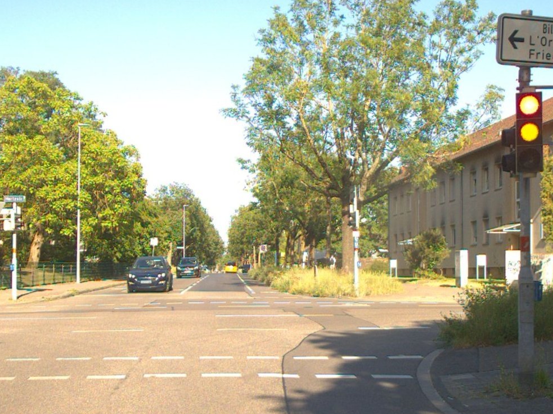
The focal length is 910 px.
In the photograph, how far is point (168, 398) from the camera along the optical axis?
9313 mm

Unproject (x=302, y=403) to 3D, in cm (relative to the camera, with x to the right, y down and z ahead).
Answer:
(27, 191, 917)

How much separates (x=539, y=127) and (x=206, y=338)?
31894mm

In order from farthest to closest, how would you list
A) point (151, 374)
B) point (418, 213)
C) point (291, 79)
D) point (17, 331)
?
point (418, 213), point (291, 79), point (17, 331), point (151, 374)

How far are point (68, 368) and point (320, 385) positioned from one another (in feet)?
11.9

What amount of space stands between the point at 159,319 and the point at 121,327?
2292 millimetres

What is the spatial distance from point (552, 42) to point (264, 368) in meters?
5.15

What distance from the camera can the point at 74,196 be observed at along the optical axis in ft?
174

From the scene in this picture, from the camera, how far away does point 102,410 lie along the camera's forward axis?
867cm

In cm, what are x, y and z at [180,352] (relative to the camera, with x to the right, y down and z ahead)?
(-146, 211, 1370)

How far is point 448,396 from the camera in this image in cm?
980

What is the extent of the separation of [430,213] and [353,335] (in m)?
46.5

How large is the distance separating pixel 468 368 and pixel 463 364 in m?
0.53

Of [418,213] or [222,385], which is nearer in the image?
[222,385]

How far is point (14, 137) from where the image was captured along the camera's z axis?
170 feet

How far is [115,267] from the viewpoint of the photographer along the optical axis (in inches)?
2759

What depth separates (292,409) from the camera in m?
8.89

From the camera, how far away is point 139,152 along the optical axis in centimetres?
5309

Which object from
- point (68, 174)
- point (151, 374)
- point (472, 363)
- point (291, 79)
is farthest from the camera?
point (68, 174)

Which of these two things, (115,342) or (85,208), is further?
(85,208)

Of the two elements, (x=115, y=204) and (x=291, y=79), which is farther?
(x=115, y=204)

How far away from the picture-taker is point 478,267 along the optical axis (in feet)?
154

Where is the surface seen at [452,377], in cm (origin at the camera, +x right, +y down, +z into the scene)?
(216, 200, 1115)
